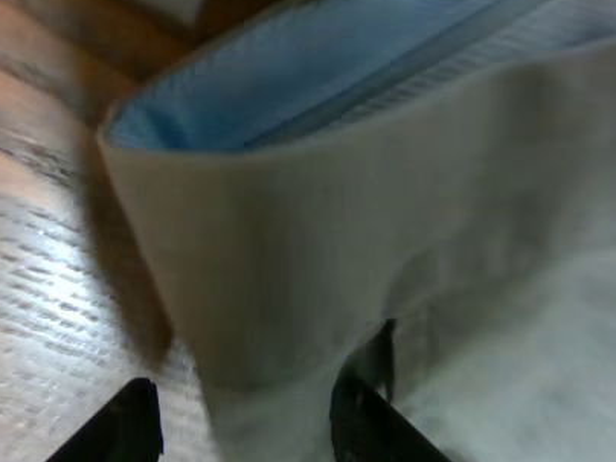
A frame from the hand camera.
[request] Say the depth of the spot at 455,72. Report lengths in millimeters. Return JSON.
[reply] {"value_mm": 74}
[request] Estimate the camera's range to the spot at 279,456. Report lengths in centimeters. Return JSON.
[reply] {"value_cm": 9.9}
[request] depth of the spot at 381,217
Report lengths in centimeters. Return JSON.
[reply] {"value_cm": 8.0}
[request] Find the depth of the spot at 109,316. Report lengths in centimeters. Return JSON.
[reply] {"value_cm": 9.5}
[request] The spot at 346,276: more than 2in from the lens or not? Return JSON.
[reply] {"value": true}
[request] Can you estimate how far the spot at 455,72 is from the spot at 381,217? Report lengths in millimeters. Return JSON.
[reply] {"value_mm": 24}
